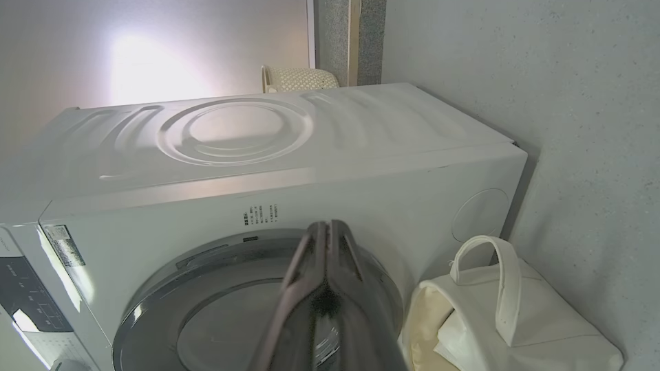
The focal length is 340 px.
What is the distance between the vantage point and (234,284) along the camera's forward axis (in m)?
0.510

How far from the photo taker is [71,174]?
1.593ft

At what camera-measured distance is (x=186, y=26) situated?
1.188 m

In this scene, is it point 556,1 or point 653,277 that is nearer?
point 653,277

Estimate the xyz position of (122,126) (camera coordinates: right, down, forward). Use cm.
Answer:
(-38.9, -11.0, 62.2)

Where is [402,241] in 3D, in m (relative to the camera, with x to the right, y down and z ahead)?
(0.122, 0.097, 0.581)

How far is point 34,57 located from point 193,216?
1135 mm

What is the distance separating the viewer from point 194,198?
0.442 metres

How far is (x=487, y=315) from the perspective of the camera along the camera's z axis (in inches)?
18.51

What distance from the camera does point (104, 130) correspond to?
62.1 centimetres

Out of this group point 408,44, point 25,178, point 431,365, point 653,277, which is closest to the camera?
point 653,277

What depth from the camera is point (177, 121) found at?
608mm

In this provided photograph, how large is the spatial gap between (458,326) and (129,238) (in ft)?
1.918

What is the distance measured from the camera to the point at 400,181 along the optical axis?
0.516 m

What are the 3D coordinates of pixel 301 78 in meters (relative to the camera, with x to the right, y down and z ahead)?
(-0.100, -0.358, 1.126)

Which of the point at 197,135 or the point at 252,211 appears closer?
the point at 252,211

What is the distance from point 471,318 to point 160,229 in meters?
0.439

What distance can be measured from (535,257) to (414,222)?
234 mm

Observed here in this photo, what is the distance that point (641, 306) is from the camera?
0.426m

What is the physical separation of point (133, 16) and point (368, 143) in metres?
1.059

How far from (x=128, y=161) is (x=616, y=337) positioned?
0.759 meters

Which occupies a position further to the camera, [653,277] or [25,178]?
[25,178]

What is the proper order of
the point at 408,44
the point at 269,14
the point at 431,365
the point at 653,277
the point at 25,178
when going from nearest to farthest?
the point at 653,277 → the point at 25,178 → the point at 431,365 → the point at 408,44 → the point at 269,14
